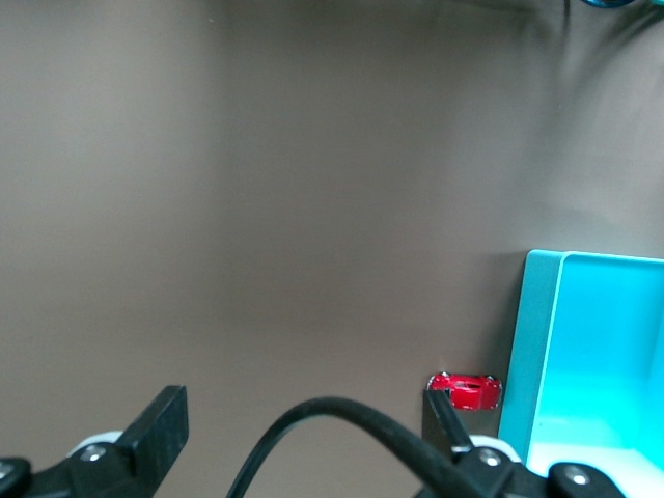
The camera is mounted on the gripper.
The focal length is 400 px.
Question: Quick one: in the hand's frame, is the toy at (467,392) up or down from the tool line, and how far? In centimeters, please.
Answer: down 16.9 centimeters

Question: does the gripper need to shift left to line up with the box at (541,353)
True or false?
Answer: false

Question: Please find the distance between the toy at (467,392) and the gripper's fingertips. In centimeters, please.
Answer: 42.8 centimeters

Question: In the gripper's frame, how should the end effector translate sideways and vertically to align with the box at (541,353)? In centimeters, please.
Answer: right 25.2 centimeters; down 9.3 centimeters

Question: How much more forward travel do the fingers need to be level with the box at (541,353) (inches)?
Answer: 11.3 inches

